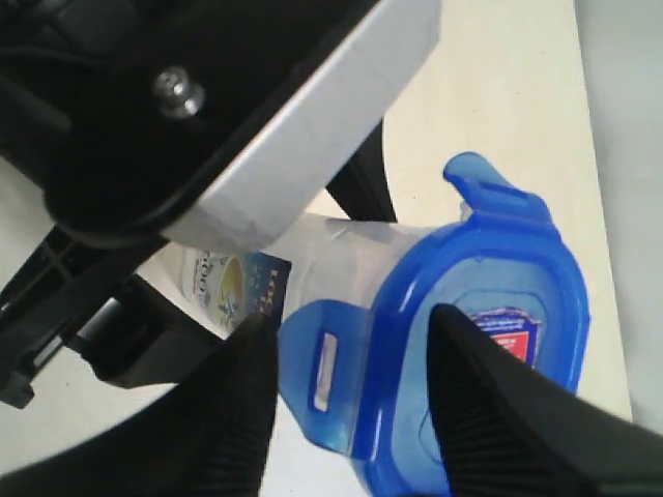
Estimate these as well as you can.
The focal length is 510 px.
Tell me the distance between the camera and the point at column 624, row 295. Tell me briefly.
Around 49.4 centimeters.
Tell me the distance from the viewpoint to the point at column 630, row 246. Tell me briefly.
About 46.7 centimeters from the camera.
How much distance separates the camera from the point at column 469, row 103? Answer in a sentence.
The camera is 35.9 centimeters from the point at column 469, row 103.
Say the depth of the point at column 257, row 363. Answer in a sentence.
I'd estimate 9.5 centimeters.
